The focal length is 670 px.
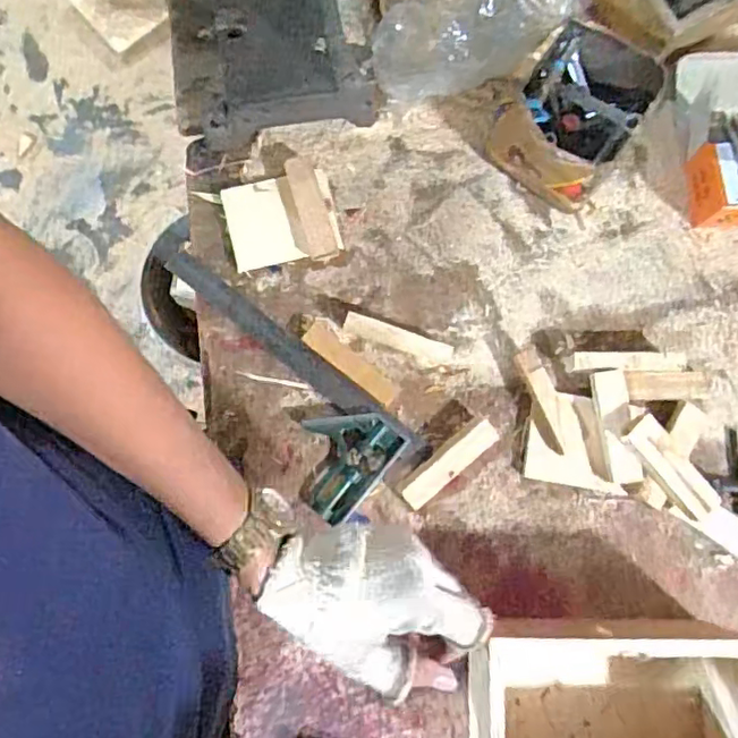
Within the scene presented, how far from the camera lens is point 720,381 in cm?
58.2

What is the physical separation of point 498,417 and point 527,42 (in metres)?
0.33

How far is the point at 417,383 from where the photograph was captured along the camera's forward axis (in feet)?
1.93

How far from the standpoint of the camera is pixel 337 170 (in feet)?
2.06

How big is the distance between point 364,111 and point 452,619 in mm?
436

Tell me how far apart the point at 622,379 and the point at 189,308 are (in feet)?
2.43

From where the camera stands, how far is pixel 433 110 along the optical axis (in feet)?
2.02

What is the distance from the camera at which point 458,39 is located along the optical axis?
595 millimetres

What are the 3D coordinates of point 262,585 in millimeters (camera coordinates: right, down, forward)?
(-64, 129, 399)

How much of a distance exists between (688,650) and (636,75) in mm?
455

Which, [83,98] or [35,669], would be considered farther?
[83,98]

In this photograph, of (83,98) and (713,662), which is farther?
(83,98)

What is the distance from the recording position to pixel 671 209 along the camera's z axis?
0.61m

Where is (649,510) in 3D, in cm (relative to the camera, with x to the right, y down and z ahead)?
(23.6, 11.9, 56.5)

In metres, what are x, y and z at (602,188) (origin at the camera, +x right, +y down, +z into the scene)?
(0.212, -0.164, 0.613)

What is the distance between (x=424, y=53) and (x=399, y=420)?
328 millimetres

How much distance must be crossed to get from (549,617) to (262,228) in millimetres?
417

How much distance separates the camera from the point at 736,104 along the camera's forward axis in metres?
0.62

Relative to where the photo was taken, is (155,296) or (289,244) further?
(155,296)

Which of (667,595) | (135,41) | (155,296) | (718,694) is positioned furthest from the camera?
(135,41)

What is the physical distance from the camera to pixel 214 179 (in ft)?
2.07

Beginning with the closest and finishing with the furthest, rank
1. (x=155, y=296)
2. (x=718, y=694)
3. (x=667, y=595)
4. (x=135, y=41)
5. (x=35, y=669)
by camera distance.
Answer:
(x=35, y=669), (x=718, y=694), (x=667, y=595), (x=155, y=296), (x=135, y=41)

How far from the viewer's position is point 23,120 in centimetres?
142.1
